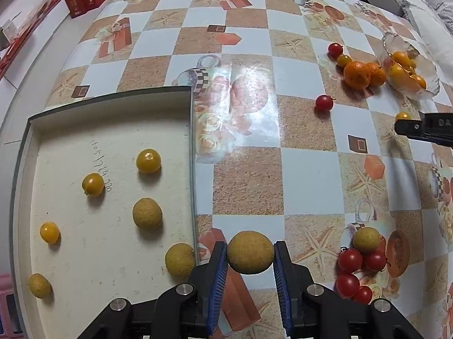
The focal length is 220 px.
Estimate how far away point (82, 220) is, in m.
0.17
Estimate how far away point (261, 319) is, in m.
0.17
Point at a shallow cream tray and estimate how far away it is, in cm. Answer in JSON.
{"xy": [105, 146], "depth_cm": 18.5}
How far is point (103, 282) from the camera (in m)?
0.16
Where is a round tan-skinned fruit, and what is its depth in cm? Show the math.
Position in the image: (250, 257)
Opposite edges: (226, 252), (274, 252)
Size in the image = 274 - 226 = 48 px
Actual size ~ 2.5 cm
Distance from the camera = focal length * actual size / size in the image = 220 * 2.5 / 48 = 11.5 cm
